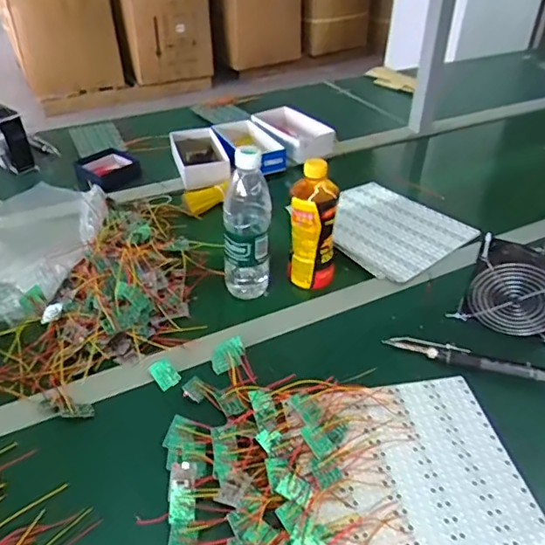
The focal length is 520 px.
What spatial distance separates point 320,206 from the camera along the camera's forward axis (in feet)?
2.336

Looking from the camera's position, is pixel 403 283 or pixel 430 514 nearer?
pixel 430 514

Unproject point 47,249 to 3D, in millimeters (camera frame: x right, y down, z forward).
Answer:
(-361, -37, 835)

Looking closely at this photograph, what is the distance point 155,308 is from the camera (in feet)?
2.377

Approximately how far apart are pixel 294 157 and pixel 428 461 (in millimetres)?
712

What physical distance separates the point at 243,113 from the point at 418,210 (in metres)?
0.545

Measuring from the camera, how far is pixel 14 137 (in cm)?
104.2

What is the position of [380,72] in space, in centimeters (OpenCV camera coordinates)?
(32.7, -60.7, 157.3)

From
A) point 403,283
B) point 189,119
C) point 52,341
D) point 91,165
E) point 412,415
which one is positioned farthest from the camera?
point 189,119

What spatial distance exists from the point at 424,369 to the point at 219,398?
0.272 m

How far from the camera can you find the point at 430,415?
609 millimetres

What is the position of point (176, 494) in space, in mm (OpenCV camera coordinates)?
(-94, 218, 509)

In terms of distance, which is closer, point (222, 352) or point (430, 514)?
point (430, 514)

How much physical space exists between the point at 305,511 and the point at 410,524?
103mm

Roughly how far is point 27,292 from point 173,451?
34.7cm

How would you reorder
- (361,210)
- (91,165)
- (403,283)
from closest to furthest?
(403,283), (361,210), (91,165)

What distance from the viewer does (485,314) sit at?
28.30 inches

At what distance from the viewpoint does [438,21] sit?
105.9cm

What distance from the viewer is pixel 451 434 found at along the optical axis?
590 millimetres

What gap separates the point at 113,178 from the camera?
1068mm

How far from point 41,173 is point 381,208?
694 mm

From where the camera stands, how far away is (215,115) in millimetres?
1287

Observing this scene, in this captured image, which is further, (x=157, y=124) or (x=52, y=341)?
(x=157, y=124)
